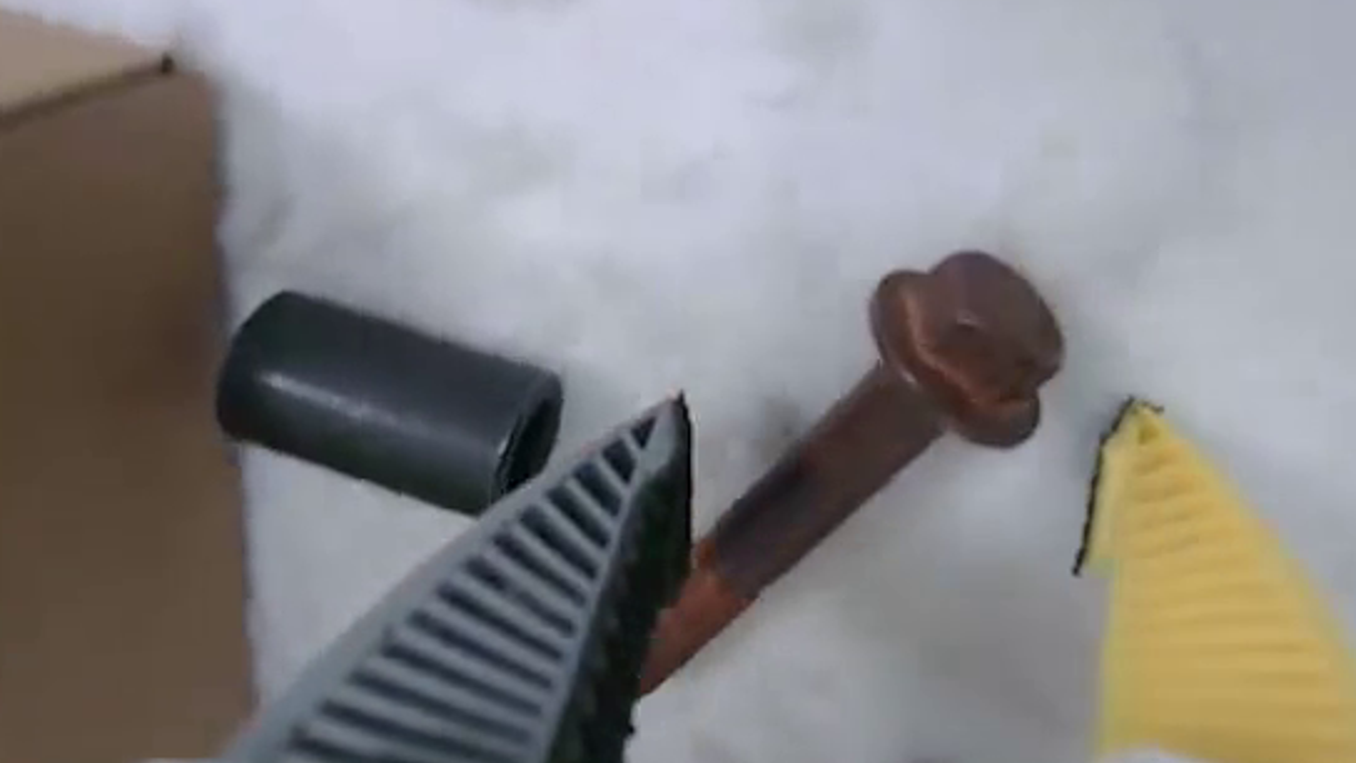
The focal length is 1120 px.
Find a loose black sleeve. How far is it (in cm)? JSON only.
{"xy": [387, 400], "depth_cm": 14.2}
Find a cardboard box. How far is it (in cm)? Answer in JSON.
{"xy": [76, 390], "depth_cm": 13.3}
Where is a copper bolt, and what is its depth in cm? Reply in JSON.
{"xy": [836, 477], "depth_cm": 13.4}
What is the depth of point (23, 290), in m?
0.12
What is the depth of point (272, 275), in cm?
15.9
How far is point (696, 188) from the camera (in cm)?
13.9
